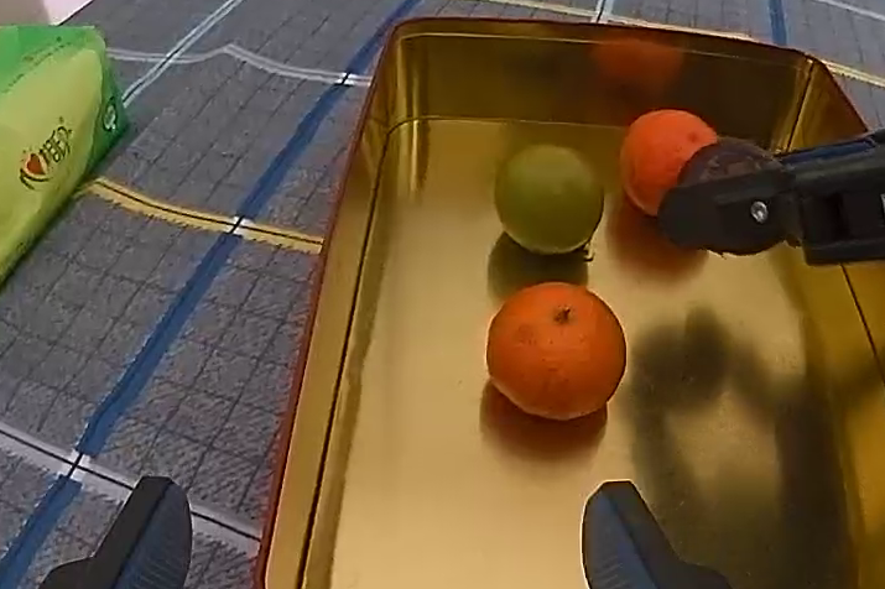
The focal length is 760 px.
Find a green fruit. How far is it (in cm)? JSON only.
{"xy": [548, 188], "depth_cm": 23.9}
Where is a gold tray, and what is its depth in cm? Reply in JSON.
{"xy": [816, 439], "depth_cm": 20.2}
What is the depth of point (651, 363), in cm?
22.6
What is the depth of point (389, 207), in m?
0.28
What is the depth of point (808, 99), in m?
0.27
